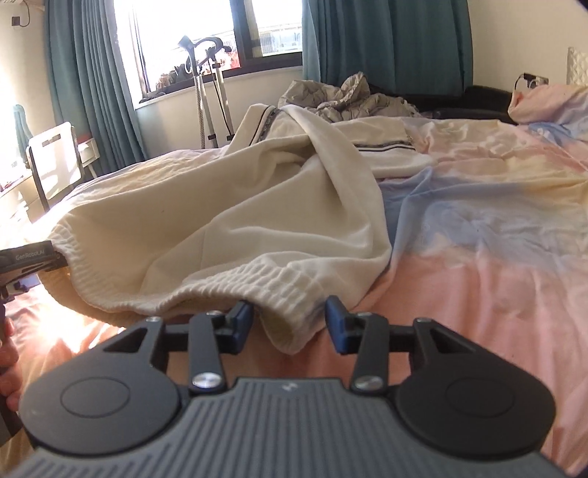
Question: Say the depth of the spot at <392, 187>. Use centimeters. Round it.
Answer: 43 cm

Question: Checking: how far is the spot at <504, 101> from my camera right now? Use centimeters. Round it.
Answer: 106 cm

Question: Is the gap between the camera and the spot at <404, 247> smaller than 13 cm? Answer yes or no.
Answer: No

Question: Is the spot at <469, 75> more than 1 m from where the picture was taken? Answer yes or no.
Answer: Yes

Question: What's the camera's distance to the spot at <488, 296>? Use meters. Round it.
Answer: 0.21 m

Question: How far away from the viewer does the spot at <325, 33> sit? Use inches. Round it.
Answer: 50 in

